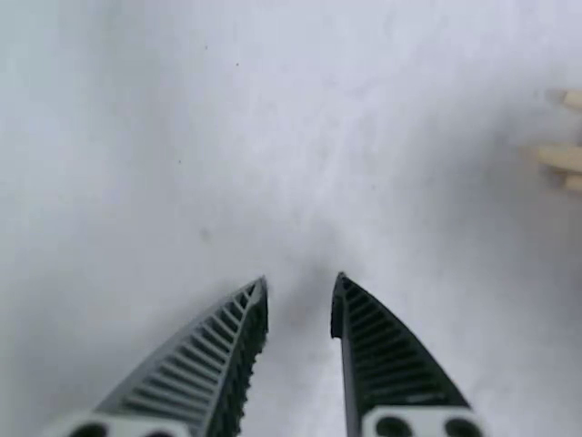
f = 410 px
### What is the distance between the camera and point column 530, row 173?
137 millimeters

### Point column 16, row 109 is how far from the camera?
181 millimeters

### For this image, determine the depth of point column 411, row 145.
146 millimeters

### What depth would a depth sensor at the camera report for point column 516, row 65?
139 millimeters

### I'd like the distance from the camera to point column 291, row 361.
153 millimeters

